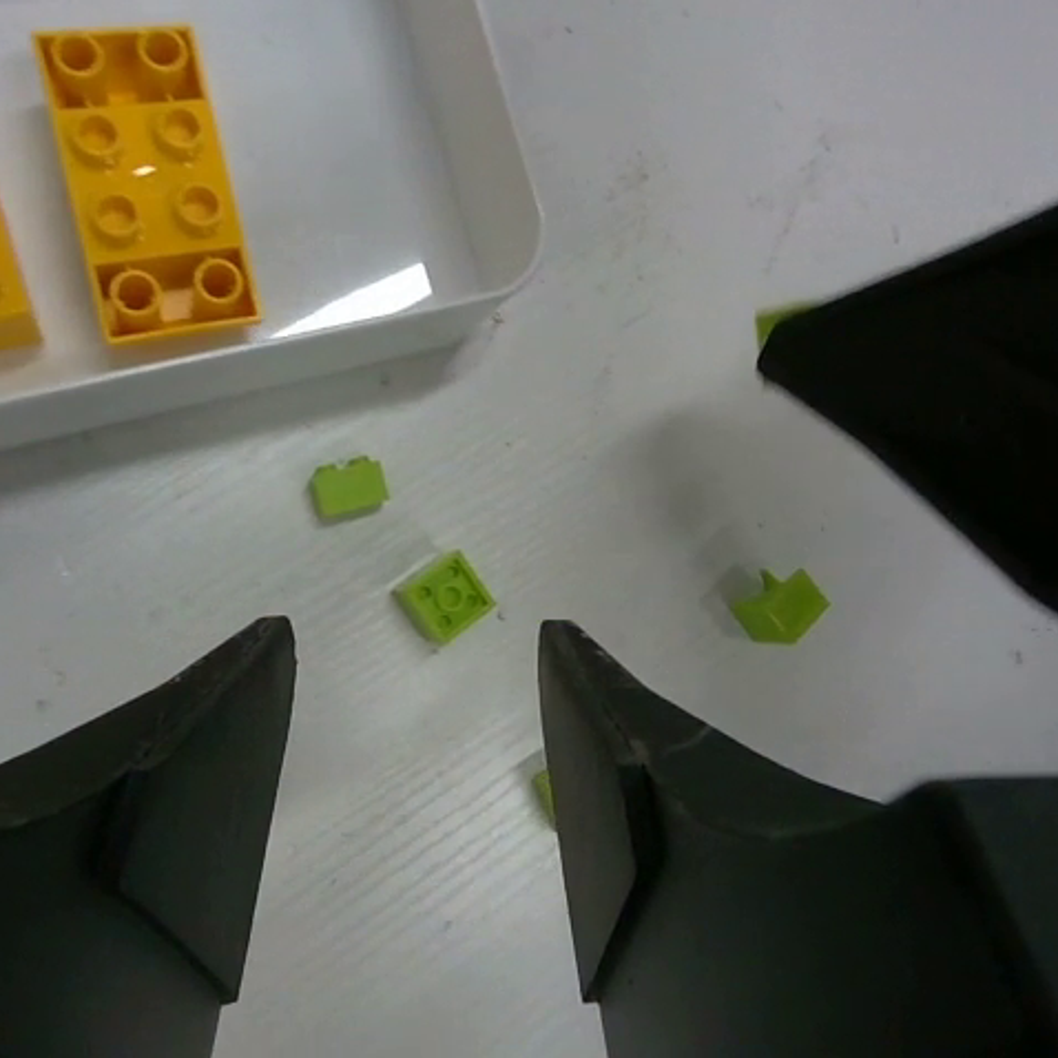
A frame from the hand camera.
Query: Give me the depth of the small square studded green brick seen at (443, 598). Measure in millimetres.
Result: Approximately 200mm.
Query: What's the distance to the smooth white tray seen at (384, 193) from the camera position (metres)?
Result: I'd estimate 0.209m.
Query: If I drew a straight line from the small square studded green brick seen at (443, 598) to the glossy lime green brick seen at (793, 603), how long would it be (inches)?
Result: They're about 3.6in apart.
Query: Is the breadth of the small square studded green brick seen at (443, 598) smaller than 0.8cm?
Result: no
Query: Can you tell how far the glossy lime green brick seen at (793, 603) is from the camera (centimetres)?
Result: Its depth is about 22.1cm.
